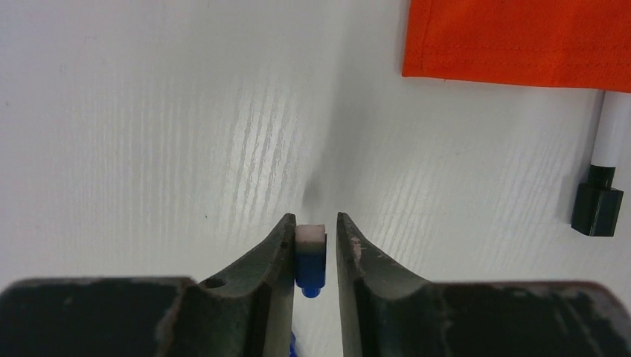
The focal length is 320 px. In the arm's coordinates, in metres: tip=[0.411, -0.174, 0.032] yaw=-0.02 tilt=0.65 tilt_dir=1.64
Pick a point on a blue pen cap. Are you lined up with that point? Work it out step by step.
Blue pen cap: at (311, 263)
Going straight down, the gripper lands at: (316, 219)
Offset right in the picture ≈ -0.001 m
Offset up in the picture ≈ -0.012 m
Picture right, in the arm's axes = (cos(yaw), sin(yaw)) = (cos(-0.02), sin(-0.02)) = (1.000, -0.020)
Picture up, in the arm's axes = (-sin(yaw), cos(yaw)) = (0.020, 1.000)
Move = offset right * picture right + offset up * picture up = -0.001 * (1.000, -0.020) + (-0.012) * (0.020, 1.000) = (-0.001, -0.012) m
Target = tip + move = (0.411, -0.174) + (-0.001, -0.012) = (0.410, -0.186) m
Distance to move = sqrt((-0.001)^2 + (-0.012)^2) = 0.012 m
Lined up (within 0.02 m)? 0.012 < 0.02, so yes
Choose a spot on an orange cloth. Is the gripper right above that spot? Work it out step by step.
Orange cloth: at (521, 38)
Going straight down, the gripper lands at: (316, 219)
Offset right in the picture ≈ 0.087 m
Offset up in the picture ≈ 0.080 m
Picture right, in the arm's axes = (cos(yaw), sin(yaw)) = (cos(-0.02), sin(-0.02)) = (1.000, -0.020)
Picture up, in the arm's axes = (-sin(yaw), cos(yaw)) = (0.020, 1.000)
Move = offset right * picture right + offset up * picture up = 0.087 * (1.000, -0.020) + 0.080 * (0.020, 1.000) = (0.089, 0.078) m
Target = tip + move = (0.411, -0.174) + (0.089, 0.078) = (0.500, -0.096) m
Distance to move = sqrt(0.089^2 + 0.078^2) = 0.118 m
Lined up (within 0.02 m)? 0.118 >= 0.02, so no
